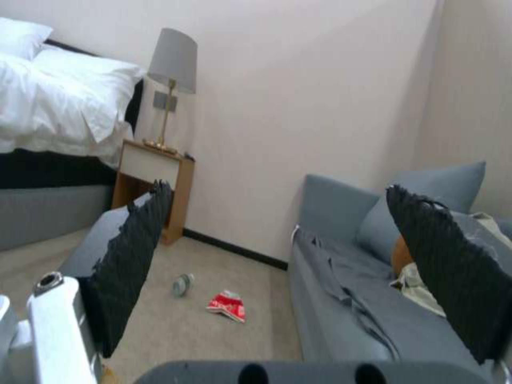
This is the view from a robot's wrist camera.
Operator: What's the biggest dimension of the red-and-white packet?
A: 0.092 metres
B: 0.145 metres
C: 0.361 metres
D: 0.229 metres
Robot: B
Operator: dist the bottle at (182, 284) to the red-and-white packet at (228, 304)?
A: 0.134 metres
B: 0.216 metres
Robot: B
